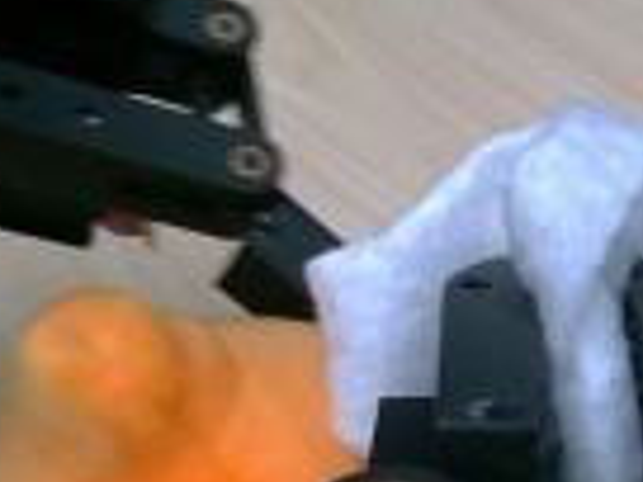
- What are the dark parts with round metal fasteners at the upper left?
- Parts of a black robotic gripper
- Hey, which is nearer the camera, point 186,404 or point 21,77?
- point 186,404
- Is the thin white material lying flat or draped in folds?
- It is draped in loose folds.
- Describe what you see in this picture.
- Black gripper parts and a soft-looking white sheet of material are seen close up, with a rounded orange object below and a light wood-grain surface behind.
